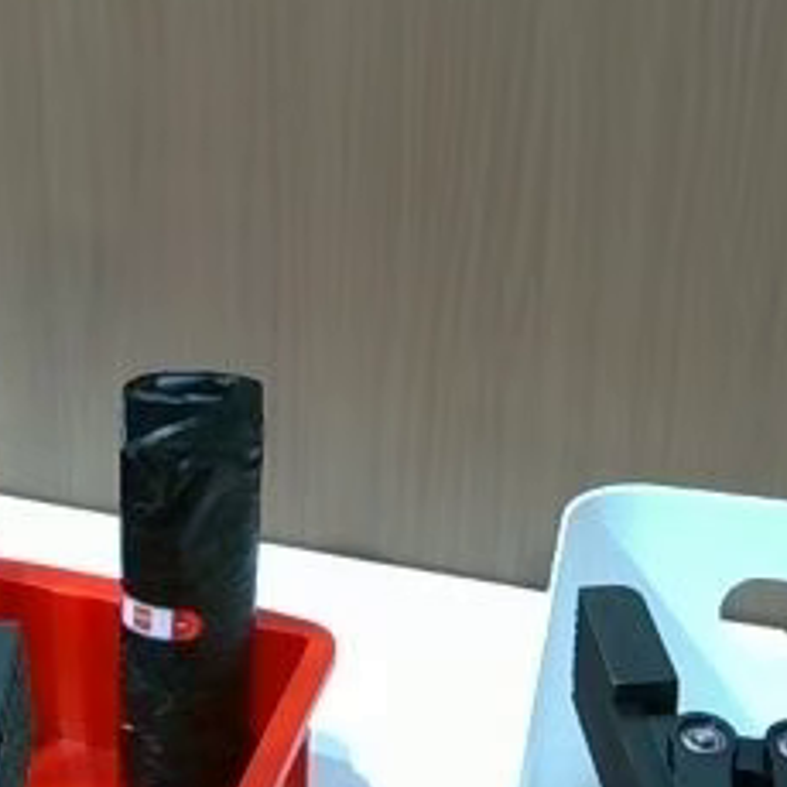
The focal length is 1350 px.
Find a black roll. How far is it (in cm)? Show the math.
Location: (189, 463)
Endpoints: (124, 617), (251, 617)
Size in pixels = 251 − 124 = 127 px
Actual size ≈ 4.1 cm
Depth = focal length × actual size / size in pixels = 1350 × 4.1 / 127 = 43.6 cm
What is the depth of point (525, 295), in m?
0.57
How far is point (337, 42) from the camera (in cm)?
56.5
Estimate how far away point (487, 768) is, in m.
0.50
